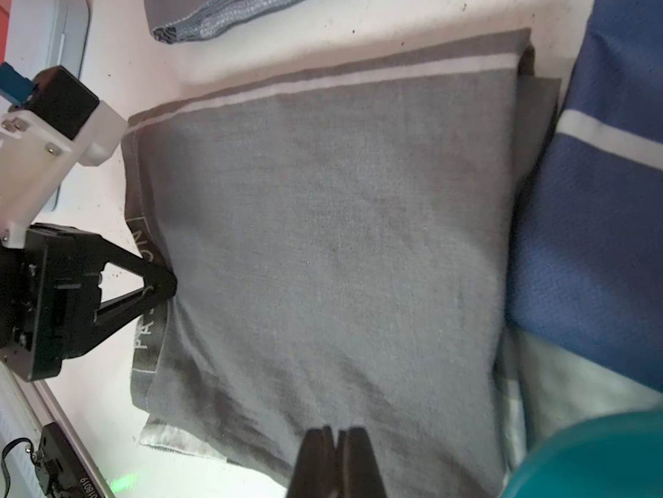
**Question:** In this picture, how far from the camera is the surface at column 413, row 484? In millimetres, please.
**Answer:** 165 mm

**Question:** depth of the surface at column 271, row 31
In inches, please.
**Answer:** 9.0 in

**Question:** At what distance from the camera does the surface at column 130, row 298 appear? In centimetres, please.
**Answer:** 25.8 cm

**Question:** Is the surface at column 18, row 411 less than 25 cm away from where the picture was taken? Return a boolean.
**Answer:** false

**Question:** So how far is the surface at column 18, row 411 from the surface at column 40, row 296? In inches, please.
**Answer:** 15.2 in

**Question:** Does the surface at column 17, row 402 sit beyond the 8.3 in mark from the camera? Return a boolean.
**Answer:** true

